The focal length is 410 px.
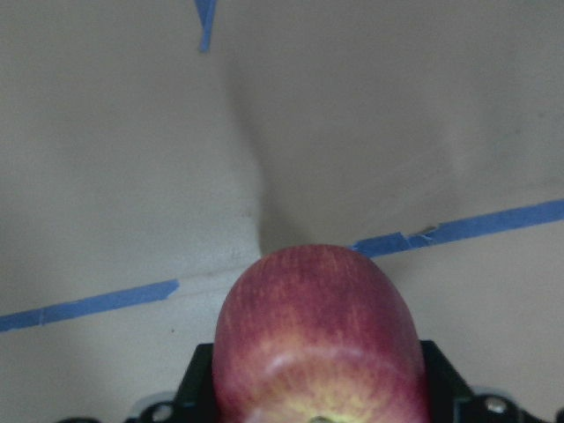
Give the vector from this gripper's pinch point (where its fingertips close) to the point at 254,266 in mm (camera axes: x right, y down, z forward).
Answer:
(-24, -36, 5)

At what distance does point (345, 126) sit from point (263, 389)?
0.110 metres

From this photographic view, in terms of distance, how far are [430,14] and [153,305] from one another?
192 mm

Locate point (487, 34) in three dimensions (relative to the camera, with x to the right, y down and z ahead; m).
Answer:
(0.079, -0.069, 0.159)

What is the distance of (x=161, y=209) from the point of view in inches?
7.91

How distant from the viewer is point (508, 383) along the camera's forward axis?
223 mm

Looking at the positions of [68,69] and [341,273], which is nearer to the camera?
[341,273]

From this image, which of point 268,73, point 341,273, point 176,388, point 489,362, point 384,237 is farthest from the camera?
point 176,388

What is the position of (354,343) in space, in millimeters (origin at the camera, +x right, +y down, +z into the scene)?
(22, 41, 126)

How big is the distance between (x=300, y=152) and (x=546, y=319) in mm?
150

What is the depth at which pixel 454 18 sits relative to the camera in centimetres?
15.8

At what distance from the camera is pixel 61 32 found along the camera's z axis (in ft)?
0.568

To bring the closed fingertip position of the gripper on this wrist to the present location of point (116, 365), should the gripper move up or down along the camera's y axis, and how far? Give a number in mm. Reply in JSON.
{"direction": "down", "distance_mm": 34}

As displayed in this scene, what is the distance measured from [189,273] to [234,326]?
0.084 m

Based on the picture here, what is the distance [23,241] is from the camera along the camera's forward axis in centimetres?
21.6

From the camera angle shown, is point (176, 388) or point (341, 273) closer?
point (341, 273)

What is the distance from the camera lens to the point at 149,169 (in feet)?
0.635

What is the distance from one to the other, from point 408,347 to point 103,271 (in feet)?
0.528

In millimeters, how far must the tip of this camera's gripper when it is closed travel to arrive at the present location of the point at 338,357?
38

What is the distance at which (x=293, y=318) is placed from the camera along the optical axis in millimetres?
130

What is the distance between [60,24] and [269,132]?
9.9 cm

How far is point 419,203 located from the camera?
18.8 centimetres

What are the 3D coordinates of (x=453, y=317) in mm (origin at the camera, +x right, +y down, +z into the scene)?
(87, 54, 210)

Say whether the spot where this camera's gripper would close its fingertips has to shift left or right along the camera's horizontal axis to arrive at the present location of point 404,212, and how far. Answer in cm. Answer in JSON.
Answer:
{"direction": "right", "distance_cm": 4.4}

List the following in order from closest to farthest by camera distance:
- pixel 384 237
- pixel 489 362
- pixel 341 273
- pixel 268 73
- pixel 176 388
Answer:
pixel 341 273
pixel 268 73
pixel 384 237
pixel 489 362
pixel 176 388

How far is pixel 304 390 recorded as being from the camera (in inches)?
4.53

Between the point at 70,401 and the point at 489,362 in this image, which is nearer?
the point at 489,362
